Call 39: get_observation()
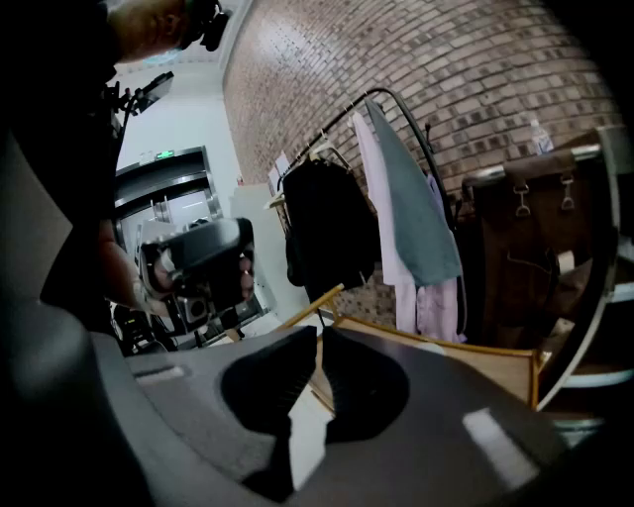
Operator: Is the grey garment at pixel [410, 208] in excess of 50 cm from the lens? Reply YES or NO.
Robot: NO.
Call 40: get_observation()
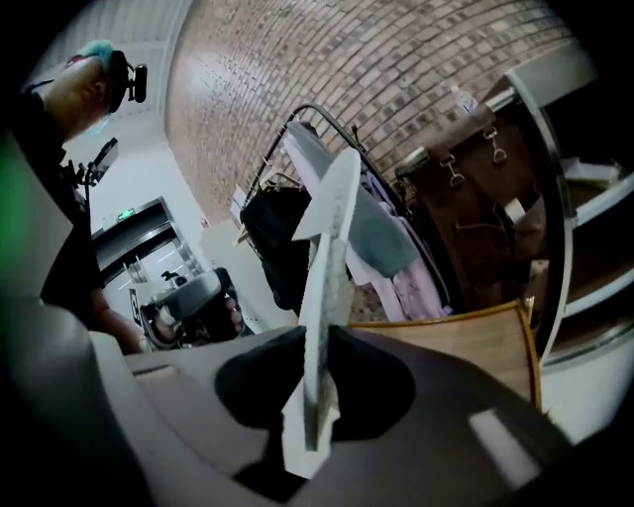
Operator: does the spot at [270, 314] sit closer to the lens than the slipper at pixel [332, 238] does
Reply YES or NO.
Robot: NO.
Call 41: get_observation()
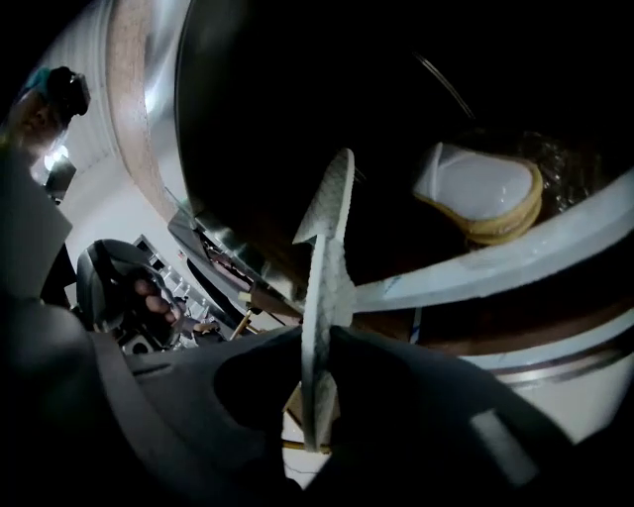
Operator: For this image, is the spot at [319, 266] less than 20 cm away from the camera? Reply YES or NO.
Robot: YES.
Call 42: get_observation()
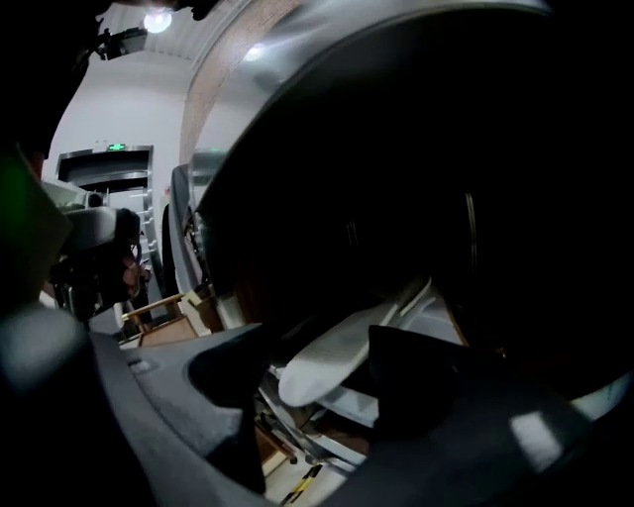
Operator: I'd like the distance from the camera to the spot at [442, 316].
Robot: 16.0 cm.
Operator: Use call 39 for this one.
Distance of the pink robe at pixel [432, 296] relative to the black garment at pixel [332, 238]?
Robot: 47.5 cm.
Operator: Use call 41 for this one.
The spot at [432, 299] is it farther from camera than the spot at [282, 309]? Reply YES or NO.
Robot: NO.
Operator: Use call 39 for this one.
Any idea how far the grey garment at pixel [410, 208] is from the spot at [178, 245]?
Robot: 39.6 cm.
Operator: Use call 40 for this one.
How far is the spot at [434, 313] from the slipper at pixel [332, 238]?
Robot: 51.3 cm.
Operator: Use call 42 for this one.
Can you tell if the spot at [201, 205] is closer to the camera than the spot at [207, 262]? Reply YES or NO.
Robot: YES.
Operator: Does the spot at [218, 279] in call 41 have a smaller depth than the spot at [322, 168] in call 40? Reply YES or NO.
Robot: NO.
